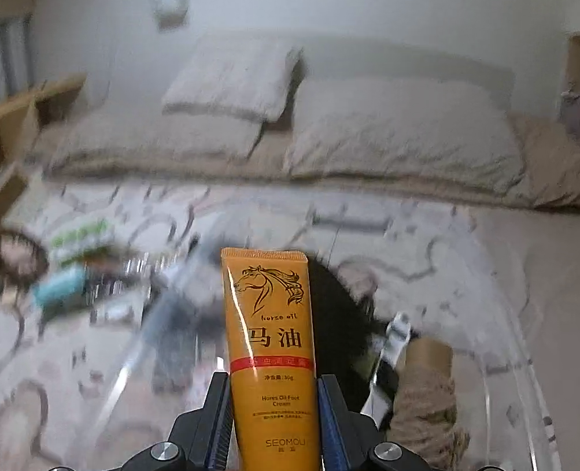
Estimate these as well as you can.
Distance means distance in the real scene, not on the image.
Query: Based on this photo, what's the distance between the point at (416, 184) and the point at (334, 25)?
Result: 67.4 centimeters.
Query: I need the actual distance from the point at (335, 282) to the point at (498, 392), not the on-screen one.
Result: 26.9 centimeters.
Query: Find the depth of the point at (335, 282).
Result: 38.5 centimeters.
